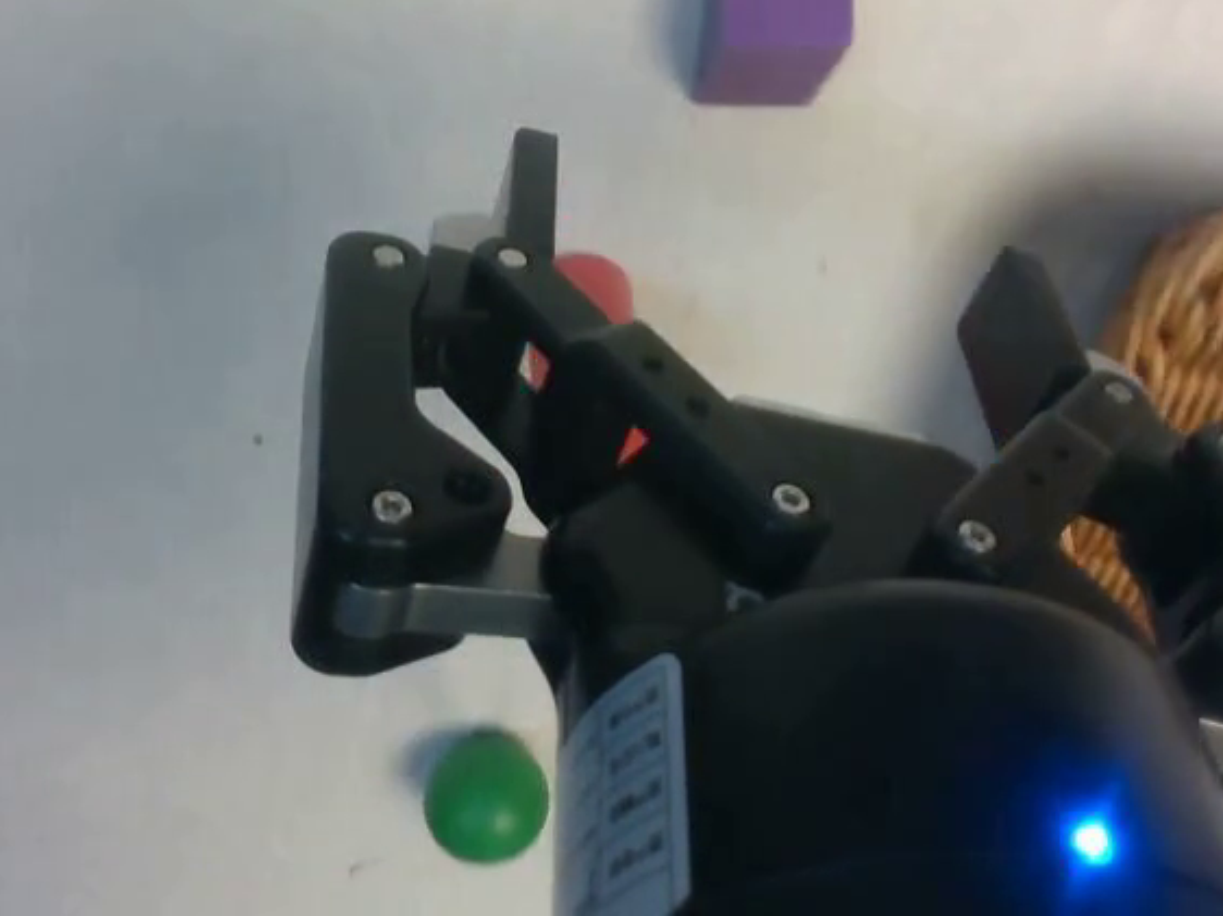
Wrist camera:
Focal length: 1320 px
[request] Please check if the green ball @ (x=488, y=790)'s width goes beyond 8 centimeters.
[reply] no
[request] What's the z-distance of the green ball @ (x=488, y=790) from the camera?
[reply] 45.5 centimeters
